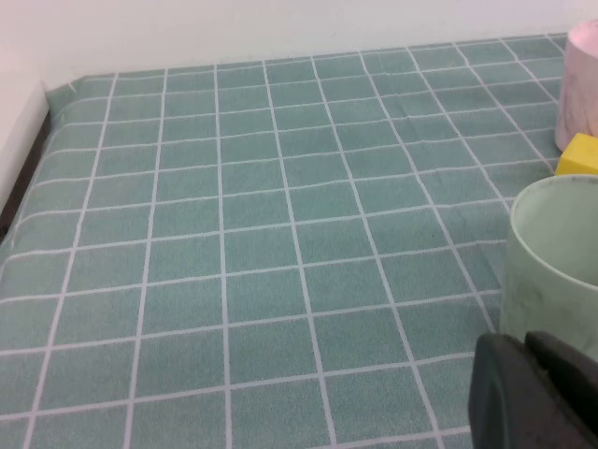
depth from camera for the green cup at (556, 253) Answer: From where the picture was taken, the green cup at (556, 253) is about 295 millimeters away.
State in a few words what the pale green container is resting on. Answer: A green surface with a grid
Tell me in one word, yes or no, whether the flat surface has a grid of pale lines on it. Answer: Yes
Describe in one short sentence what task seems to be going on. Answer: A gripper seems to be handling or moving cups and a small block on a table.
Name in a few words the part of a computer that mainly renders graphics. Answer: The graphics processing unit (GPU)
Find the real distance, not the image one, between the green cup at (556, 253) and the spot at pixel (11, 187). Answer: The green cup at (556, 253) and the spot at pixel (11, 187) are 421 millimeters apart.
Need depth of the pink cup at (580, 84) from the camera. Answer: As far as I can tell, the pink cup at (580, 84) is 390 millimeters from the camera.
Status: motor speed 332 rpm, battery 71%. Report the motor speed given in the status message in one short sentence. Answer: The motor speed is 332 rpm.
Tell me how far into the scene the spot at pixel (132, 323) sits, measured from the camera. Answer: In camera coordinates, the spot at pixel (132, 323) has a depth of 329 millimeters.
